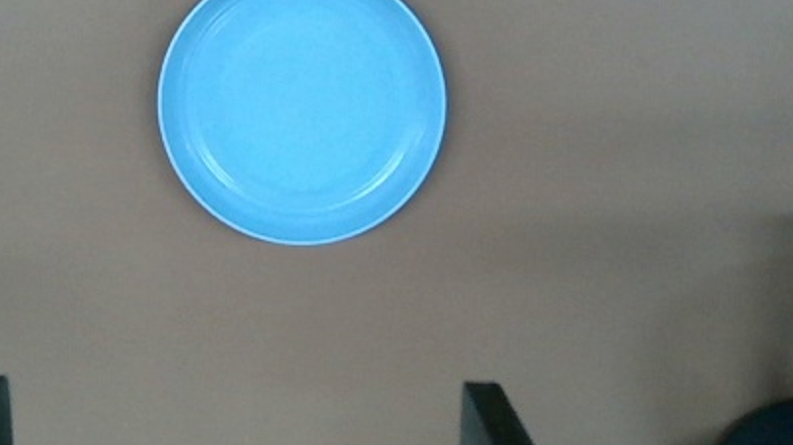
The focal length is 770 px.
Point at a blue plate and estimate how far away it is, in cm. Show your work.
Pixel: (303, 89)
Opposite edges: (201, 2), (402, 203)
Span in the image = √((402 - 201)² + (203 - 2)²) = 284 px
True span ≈ 19.9 cm
Distance = focal length × true span / span in the image = 770 × 19.9 / 284 = 54.0 cm
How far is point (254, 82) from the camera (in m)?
0.54
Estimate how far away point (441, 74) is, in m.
0.52
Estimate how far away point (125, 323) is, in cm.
58.7
